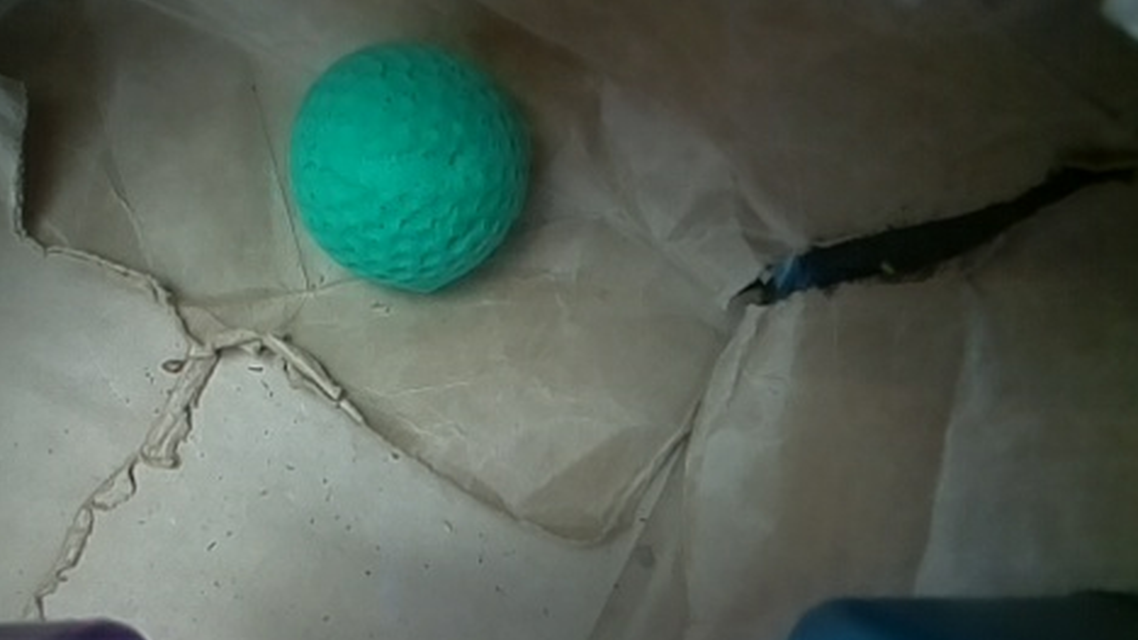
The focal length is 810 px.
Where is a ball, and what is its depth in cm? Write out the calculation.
Position in the image: (409, 166)
Edge pixels: (292, 124), (523, 208)
Size in pixels = √((523 - 292)² + (208 - 124)²) = 246 px
Real size ≈ 3.9 cm
Depth = focal length · real size / size in pixels = 810 · 3.9 / 246 = 12.8 cm
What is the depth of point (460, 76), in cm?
12.4
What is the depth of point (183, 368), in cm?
15.0
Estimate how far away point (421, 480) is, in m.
0.148
